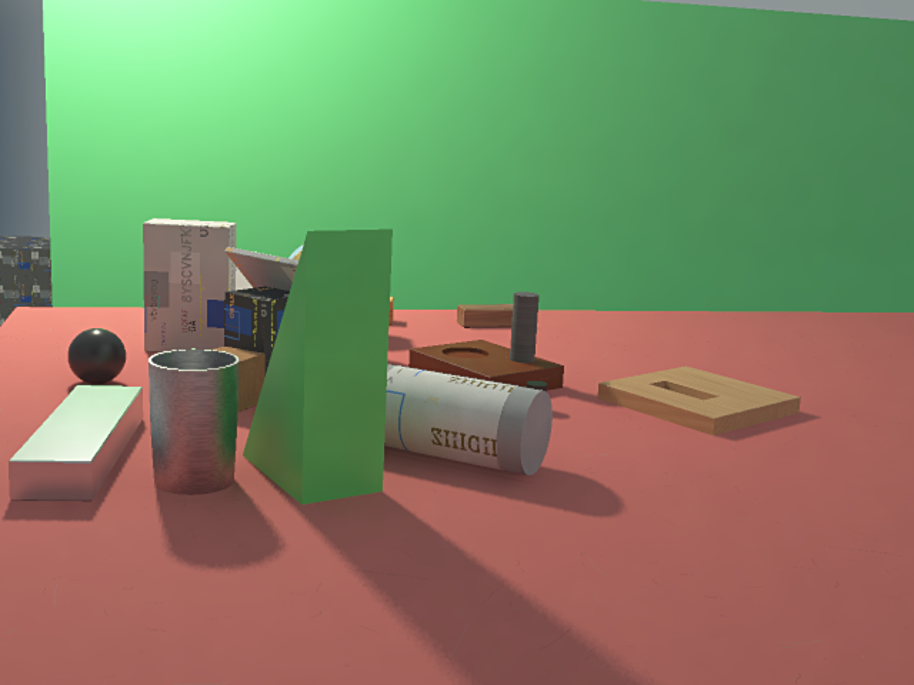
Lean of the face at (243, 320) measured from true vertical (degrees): 0
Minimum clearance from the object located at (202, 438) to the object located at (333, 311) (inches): 0.6
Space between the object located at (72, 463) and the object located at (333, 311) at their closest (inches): 2.7
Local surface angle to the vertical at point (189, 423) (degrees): 2
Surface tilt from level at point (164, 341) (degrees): 90
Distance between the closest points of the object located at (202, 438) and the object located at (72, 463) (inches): 1.0
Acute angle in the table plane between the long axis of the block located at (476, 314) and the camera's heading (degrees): 73
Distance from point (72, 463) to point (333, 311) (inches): 6.1
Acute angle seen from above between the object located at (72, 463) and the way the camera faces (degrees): 6
